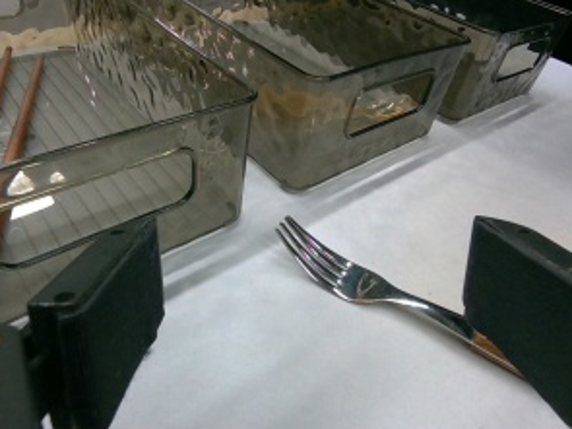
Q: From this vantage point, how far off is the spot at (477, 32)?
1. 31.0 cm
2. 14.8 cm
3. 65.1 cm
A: 1
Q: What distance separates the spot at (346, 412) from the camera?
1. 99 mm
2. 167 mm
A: 2
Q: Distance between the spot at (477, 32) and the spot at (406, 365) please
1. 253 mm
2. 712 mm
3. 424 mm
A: 1
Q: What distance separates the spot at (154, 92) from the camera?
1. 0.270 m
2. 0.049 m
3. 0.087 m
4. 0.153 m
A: 1
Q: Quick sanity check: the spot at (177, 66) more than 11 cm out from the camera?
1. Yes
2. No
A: 1
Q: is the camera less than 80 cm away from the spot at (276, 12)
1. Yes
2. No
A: 1
